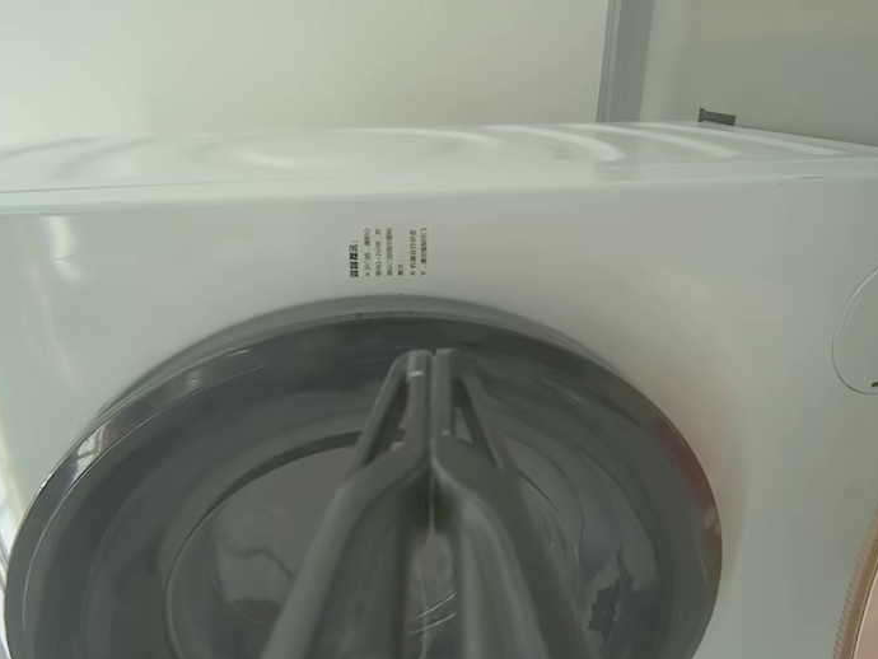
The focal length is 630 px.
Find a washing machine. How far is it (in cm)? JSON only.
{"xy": [75, 332], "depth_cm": 36.8}
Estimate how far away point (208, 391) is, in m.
0.37
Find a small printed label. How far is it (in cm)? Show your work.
Position in the image: (386, 252)
Edges: (346, 252), (428, 252)
Apparent size = 428 - 346 = 82 px
Real size ~ 4.9 cm
Distance from the camera = focal length * real size / apparent size = 630 * 4.9 / 82 = 37.6 cm
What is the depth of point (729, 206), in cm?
40.0
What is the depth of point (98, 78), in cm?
78.3
